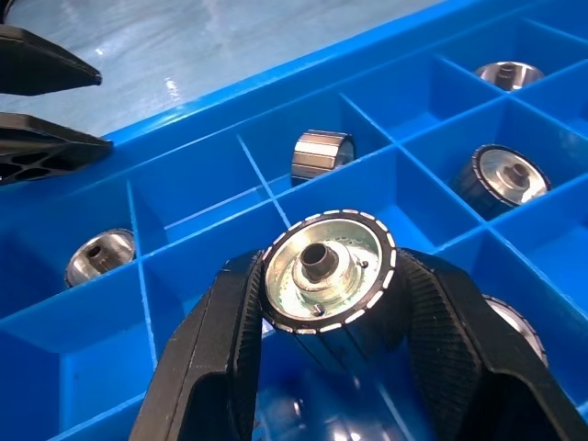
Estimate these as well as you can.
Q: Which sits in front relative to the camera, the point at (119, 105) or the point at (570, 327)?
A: the point at (570, 327)
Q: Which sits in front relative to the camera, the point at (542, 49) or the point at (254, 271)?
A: the point at (254, 271)
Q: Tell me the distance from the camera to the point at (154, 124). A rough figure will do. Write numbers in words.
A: fifteen centimetres
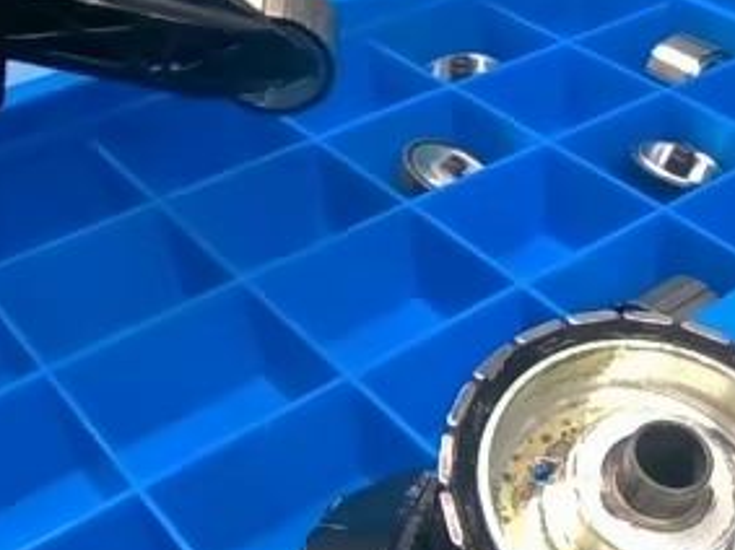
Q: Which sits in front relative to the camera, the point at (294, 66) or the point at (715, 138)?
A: the point at (294, 66)
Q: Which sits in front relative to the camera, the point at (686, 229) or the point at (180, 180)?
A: the point at (686, 229)
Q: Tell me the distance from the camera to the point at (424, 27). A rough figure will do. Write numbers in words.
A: forty-three centimetres
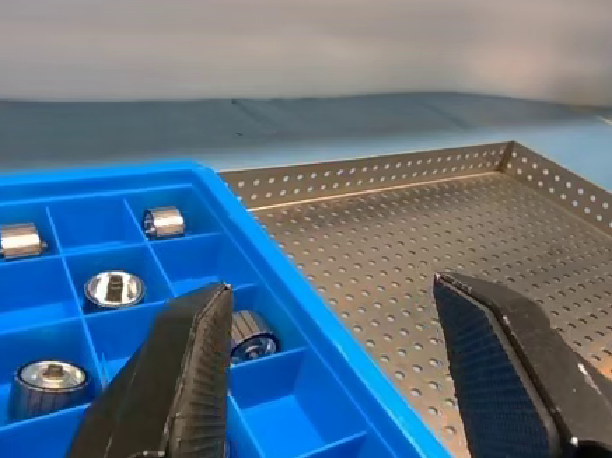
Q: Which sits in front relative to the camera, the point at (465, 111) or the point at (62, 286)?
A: the point at (62, 286)
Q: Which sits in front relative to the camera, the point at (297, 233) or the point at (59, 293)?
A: the point at (59, 293)
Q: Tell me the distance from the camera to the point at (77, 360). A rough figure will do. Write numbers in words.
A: twenty-nine centimetres
